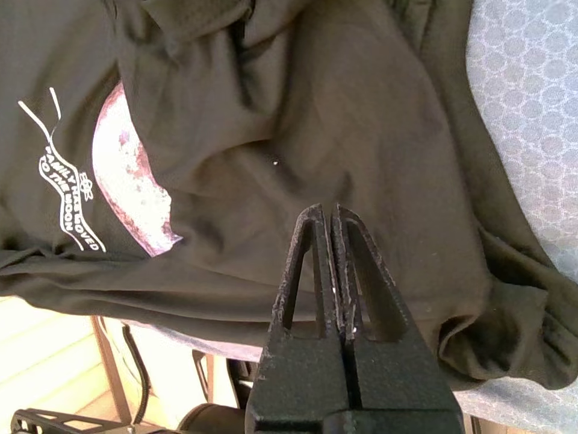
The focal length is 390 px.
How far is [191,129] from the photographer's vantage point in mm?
210

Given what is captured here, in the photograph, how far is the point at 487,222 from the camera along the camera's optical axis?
0.16 metres

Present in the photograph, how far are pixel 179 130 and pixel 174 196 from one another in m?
0.04

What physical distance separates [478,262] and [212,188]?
0.473 ft

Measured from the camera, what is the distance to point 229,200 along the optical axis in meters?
0.23

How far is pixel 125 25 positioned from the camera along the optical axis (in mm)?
216

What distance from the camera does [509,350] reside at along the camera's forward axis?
157mm

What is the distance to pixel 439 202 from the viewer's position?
0.533ft

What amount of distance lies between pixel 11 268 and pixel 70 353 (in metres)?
1.32

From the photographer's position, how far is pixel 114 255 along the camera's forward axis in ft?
0.98

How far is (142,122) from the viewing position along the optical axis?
0.727ft

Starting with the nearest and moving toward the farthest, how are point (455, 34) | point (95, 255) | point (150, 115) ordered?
point (455, 34), point (150, 115), point (95, 255)

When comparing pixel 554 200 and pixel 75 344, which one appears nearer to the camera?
pixel 554 200

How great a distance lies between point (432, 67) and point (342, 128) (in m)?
0.05

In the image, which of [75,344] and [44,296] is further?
[75,344]

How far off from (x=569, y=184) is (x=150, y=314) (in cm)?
29.3

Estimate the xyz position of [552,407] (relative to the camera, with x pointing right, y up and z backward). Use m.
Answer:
(0.120, -0.087, -0.174)

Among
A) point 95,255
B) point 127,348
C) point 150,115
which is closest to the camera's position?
point 150,115

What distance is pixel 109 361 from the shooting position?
1.53 metres

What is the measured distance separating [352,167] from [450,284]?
68 mm

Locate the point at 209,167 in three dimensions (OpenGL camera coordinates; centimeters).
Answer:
(-4.4, 2.7, -21.6)

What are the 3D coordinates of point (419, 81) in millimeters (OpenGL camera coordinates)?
(53, 55, -159)

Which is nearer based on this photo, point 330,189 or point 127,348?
point 330,189
